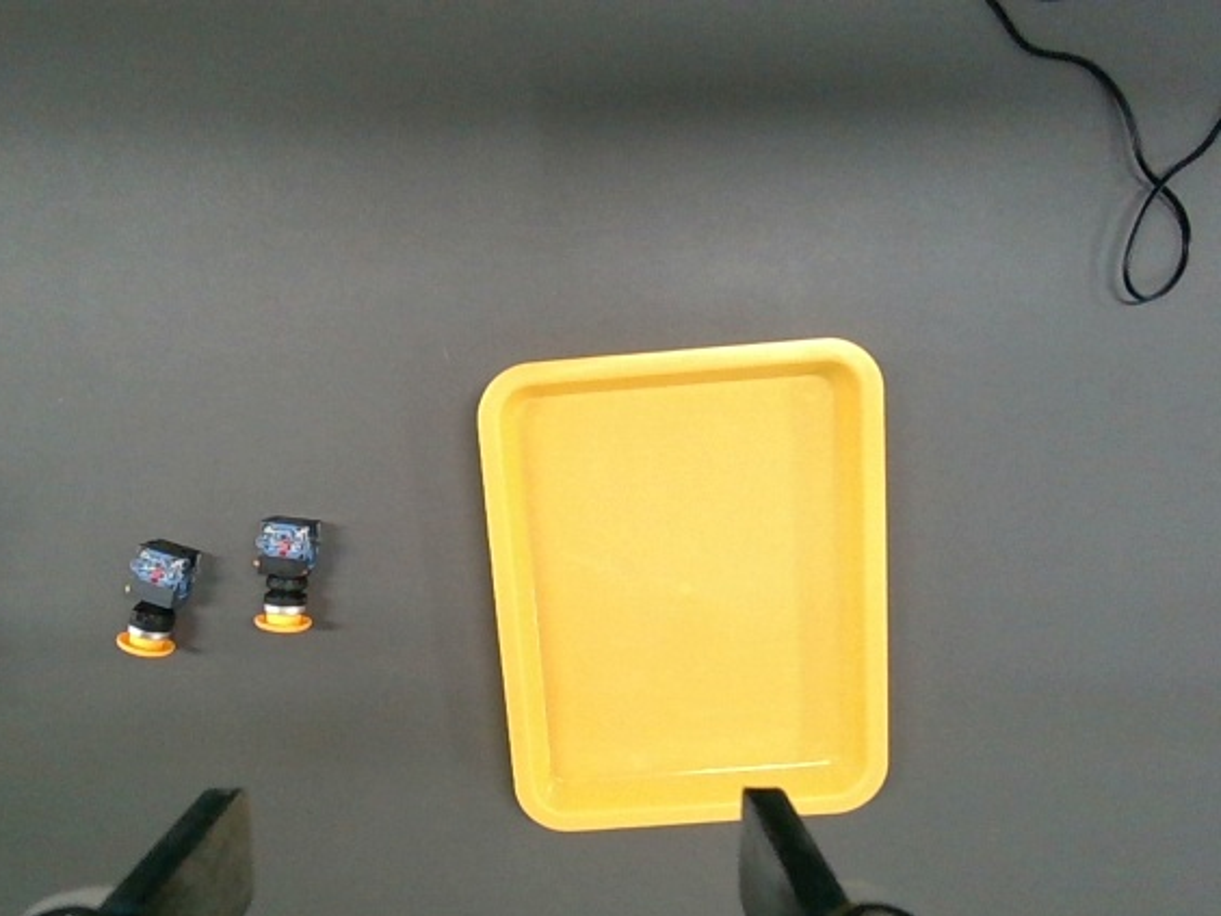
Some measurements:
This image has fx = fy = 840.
I'd like the distance from the camera to the yellow tray seen at 691,572. Answer in centimeters. -> About 59.1cm.
Looking at the yellow tray seen at 691,572, how wide is it in centimeters? -> About 26.5cm across.
Let me know the depth of the yellow buttons seen at 156,596. Answer in centimeters. -> I'd estimate 58.8cm.
